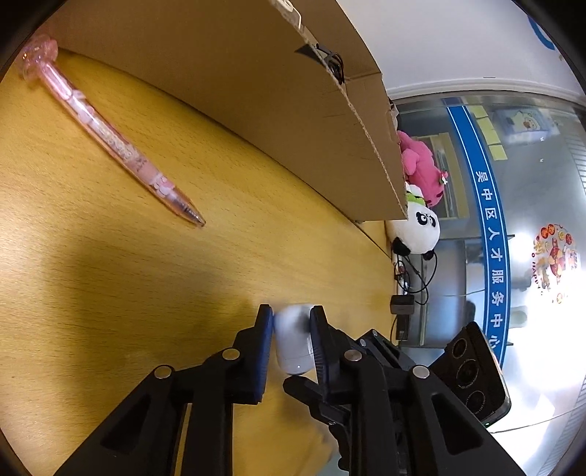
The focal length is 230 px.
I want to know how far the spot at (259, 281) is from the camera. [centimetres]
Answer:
15.9
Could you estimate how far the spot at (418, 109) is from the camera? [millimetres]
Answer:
815
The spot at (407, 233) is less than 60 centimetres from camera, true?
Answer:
yes
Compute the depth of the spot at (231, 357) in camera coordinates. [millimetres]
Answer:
77
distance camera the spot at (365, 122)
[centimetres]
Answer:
34.4
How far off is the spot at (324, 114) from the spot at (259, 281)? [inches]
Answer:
4.6
